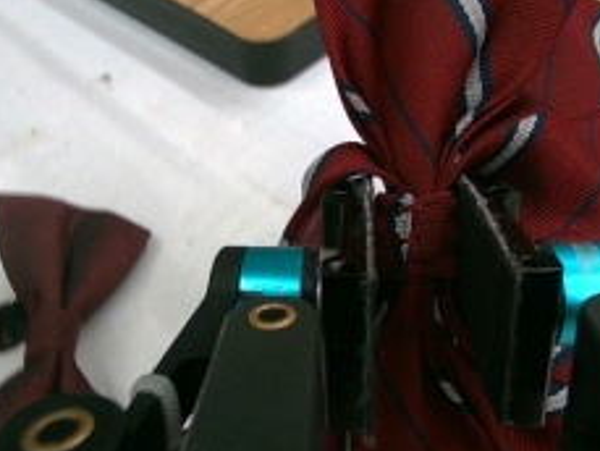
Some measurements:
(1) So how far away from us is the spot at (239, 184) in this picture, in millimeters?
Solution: Roughly 267 millimeters
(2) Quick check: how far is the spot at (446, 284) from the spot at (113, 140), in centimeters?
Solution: Roughly 22.2 centimeters
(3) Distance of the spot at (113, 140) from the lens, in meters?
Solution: Roughly 0.289 meters
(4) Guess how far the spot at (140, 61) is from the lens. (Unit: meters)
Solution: Roughly 0.329 meters
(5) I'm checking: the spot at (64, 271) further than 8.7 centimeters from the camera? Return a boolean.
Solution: True
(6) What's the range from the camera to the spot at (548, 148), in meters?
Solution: Roughly 0.114 meters
